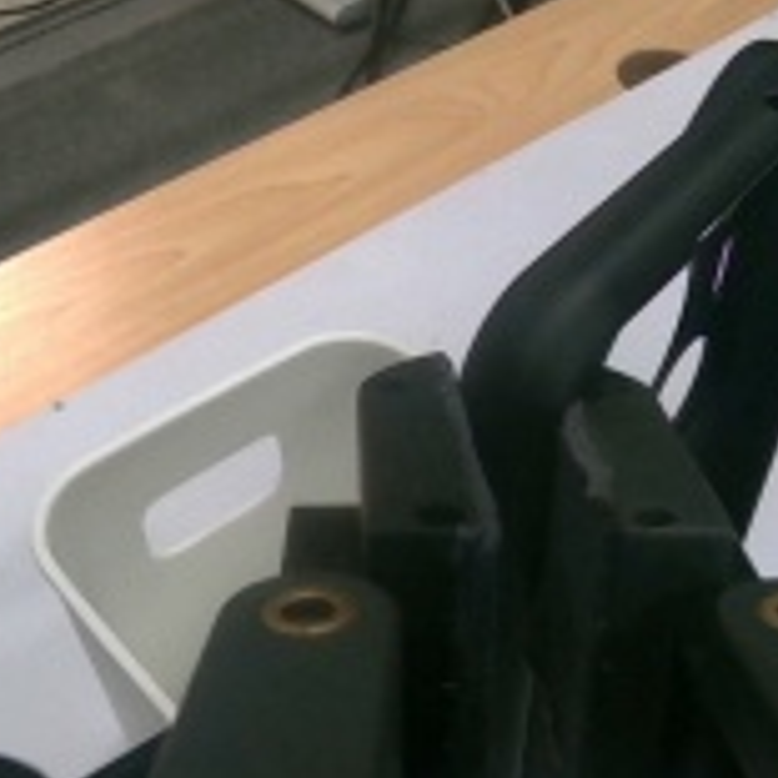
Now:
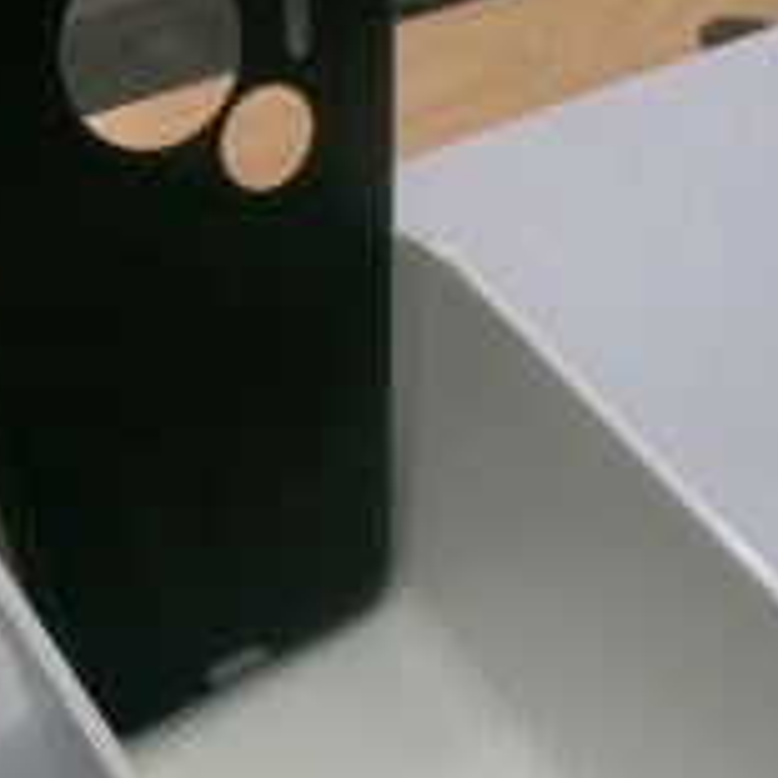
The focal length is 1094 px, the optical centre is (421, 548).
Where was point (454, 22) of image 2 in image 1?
[393, 90]
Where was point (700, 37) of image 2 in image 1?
[619, 77]
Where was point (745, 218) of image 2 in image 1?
hidden
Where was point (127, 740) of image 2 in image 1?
hidden
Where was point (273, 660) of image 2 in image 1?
hidden
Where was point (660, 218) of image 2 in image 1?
hidden
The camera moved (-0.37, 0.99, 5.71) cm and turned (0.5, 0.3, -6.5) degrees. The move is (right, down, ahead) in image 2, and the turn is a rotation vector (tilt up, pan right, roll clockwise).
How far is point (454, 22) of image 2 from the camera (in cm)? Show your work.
Match in image 1: (393, 90)
Lens distortion: small
Without the rotation = (393, 90) rotated by (-0.5, -0.3, 6.5) degrees = (439, 101)
Parallax in y = 101 − 22 = 79 px
Pixels from centre = 101 − 548 = -447 px
Depth = (focal length × move down − pixels from centre × move ahead) ÷ parallax = (1094 × 0.99 − (-447) × 5.71) ÷ 79 = (1083.06 − (-2552.37)) ÷ 79 = 3635.43 ÷ 79 = 46.0 cm
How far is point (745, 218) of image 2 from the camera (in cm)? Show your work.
Match in image 1: hidden, so can't triangulate
Depth ≈ 37.2 cm
